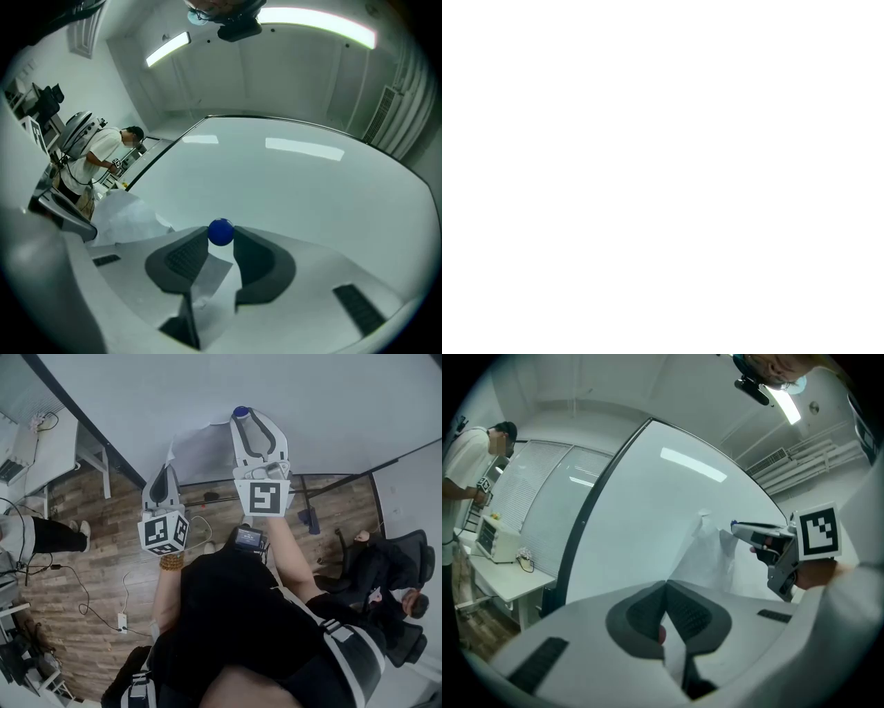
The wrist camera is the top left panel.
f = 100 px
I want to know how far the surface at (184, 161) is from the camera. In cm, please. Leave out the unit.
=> 24.2
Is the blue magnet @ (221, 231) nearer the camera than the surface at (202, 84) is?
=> Yep
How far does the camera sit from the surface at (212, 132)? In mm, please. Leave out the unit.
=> 306
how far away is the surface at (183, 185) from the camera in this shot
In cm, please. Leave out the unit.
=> 19.3
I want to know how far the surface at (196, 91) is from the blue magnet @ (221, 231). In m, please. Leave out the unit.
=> 2.628
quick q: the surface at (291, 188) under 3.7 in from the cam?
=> Nope
